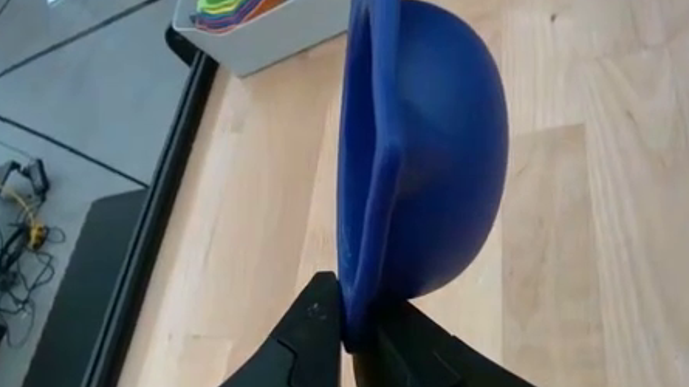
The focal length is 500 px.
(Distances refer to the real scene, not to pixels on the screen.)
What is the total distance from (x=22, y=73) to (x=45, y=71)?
0.39m

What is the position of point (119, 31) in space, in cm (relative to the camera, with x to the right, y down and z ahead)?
(-133.6, -96.2, 290.8)

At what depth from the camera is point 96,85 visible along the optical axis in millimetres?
2716

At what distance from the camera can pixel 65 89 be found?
2.94 metres

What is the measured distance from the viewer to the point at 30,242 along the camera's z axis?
224.2 centimetres

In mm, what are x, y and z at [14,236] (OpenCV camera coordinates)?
(-1577, 202, 2264)

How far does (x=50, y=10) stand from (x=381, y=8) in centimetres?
465.7

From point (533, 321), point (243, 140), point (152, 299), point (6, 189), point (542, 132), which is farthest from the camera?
point (6, 189)

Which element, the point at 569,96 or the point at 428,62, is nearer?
the point at 428,62

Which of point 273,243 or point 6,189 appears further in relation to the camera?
point 6,189

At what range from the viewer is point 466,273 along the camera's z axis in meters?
0.30

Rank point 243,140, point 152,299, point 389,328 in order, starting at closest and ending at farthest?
point 389,328 < point 152,299 < point 243,140

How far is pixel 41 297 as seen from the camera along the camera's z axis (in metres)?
2.00

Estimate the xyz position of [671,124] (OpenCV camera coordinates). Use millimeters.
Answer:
(175, -37, 283)

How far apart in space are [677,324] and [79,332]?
192.1 cm

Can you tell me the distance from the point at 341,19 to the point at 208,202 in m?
0.20

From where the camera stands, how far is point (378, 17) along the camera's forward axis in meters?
0.08

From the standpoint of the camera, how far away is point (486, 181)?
8.9 cm

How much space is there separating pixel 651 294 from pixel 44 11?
470.8cm

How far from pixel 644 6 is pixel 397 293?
1.054 ft

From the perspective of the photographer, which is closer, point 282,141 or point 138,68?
point 282,141

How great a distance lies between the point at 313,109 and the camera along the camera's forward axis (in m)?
0.43

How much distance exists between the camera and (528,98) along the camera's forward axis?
334 mm
